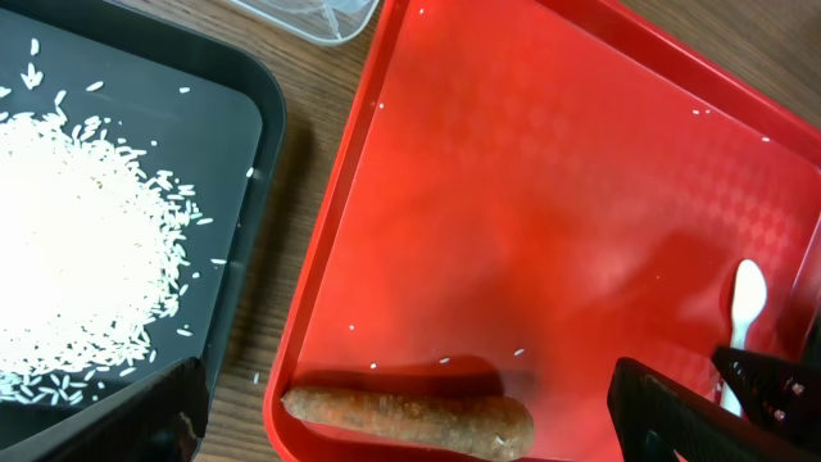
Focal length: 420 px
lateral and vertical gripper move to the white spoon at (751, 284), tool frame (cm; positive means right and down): (26.7, 10.6)
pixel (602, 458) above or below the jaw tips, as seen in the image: below
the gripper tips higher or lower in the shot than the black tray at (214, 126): lower
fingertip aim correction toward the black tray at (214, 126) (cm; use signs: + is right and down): (-9.1, -3.1)
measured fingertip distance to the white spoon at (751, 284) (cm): 35.1
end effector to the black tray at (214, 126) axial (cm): 12.4
